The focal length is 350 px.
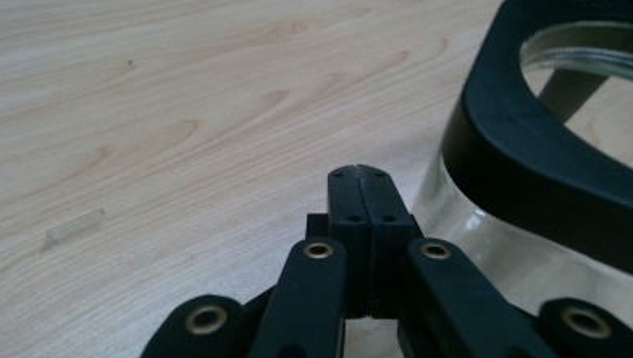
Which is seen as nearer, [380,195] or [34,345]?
[380,195]

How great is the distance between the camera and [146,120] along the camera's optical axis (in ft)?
0.57

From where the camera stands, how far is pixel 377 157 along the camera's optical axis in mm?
163

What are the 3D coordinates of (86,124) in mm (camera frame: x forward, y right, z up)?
(173, -114, 27)

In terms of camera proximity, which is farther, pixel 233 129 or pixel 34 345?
pixel 233 129

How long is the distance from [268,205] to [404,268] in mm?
83

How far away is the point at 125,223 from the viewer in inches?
5.50

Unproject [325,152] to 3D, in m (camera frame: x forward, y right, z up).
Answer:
(0.164, 0.004, 0.013)

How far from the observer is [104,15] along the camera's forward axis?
0.24m

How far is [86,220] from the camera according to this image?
14.1cm

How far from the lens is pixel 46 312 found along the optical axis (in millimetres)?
119

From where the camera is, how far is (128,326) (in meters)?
0.12

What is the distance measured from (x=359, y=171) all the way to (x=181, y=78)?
0.14m

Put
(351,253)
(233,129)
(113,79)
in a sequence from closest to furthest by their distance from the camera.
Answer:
(351,253) → (233,129) → (113,79)

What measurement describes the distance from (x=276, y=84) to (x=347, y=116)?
0.150ft

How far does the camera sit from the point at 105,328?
0.12 m

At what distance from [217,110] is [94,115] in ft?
0.20
